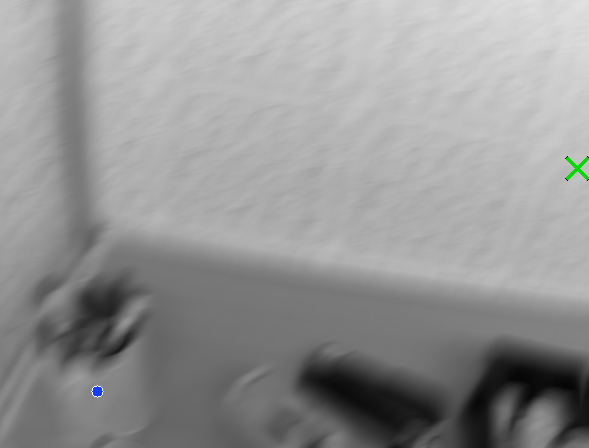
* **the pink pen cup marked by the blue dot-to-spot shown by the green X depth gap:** 219 mm
